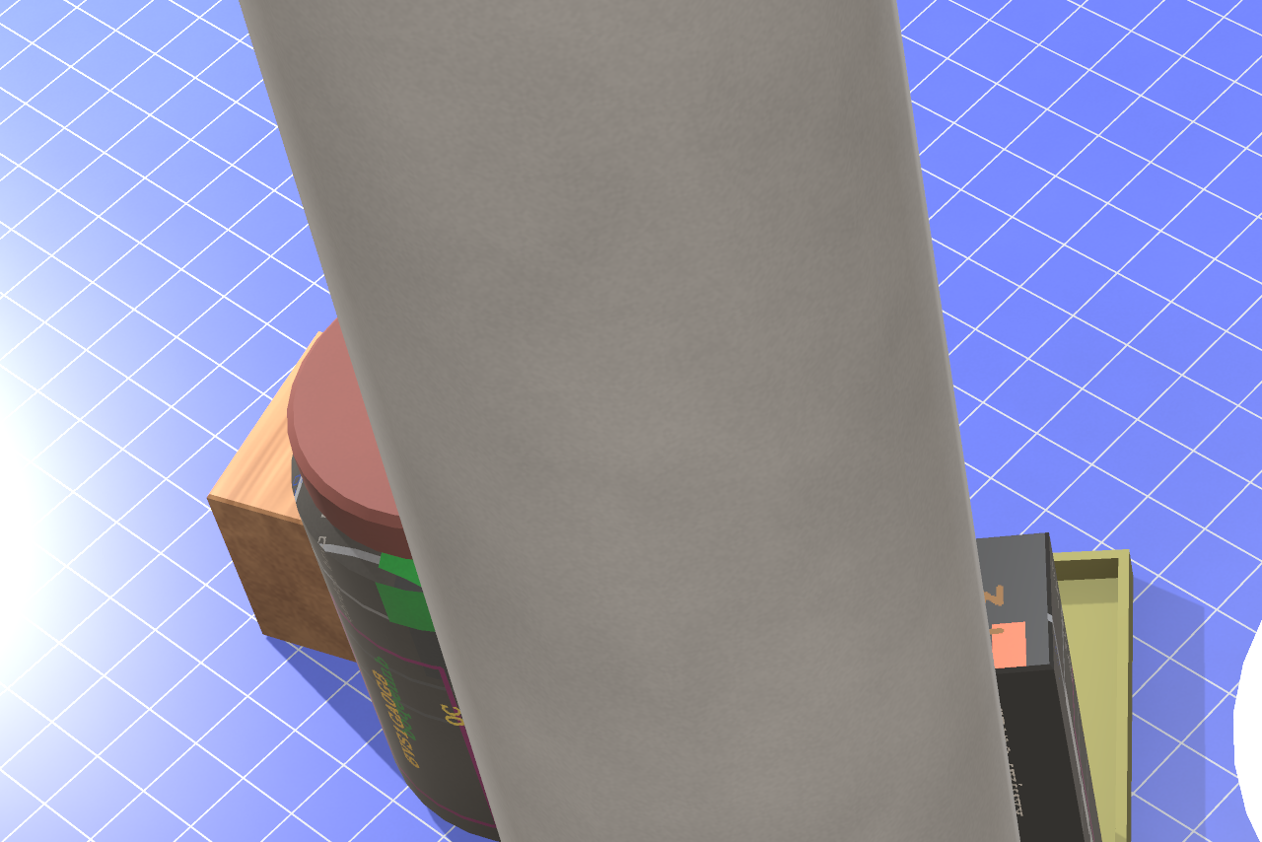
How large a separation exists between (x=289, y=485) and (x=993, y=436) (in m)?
0.183

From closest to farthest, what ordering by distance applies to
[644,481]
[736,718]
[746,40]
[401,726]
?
1. [746,40]
2. [644,481]
3. [736,718]
4. [401,726]

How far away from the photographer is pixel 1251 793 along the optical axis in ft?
3.083

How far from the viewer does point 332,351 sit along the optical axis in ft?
3.063

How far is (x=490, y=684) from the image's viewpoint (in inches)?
22.23

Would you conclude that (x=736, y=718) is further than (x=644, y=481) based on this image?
Yes

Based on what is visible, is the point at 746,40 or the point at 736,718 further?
the point at 736,718

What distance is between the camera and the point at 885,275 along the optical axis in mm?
514

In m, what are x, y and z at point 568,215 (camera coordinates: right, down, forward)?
(-0.007, -0.024, 0.476)

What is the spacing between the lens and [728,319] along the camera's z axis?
1.624 ft

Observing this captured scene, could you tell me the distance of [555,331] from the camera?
0.493 meters

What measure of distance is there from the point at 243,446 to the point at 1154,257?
247mm

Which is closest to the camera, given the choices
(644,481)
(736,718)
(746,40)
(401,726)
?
(746,40)

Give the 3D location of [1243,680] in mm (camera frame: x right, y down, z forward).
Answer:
(145, 61, 961)

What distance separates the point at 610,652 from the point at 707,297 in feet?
0.226

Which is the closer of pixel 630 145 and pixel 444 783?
pixel 630 145

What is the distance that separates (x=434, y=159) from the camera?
0.474 meters

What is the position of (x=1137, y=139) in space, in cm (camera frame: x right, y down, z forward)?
(13.7, -7.6, 110.3)

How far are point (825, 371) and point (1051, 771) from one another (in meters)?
0.322

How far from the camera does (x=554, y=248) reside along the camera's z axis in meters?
0.481

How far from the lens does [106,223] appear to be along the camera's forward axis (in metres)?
1.157

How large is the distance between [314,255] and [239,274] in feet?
0.071

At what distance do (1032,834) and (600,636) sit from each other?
0.314 meters
